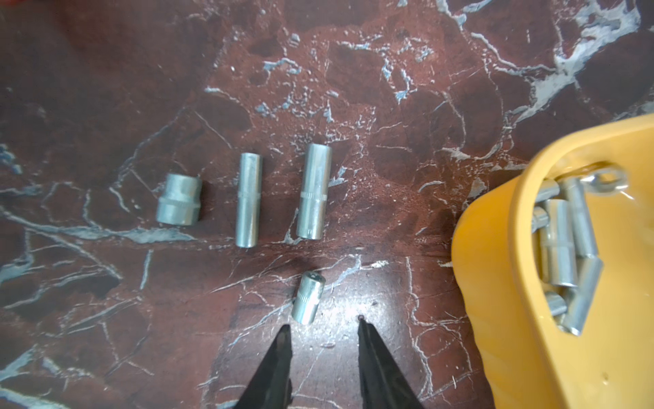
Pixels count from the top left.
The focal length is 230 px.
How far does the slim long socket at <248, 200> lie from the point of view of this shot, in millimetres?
121 mm
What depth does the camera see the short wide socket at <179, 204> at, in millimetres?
111 mm
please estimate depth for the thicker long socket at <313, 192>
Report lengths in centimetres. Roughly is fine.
12 cm
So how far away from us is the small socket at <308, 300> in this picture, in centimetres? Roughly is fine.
13 cm
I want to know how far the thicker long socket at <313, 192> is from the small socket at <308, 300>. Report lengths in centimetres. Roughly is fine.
6 cm
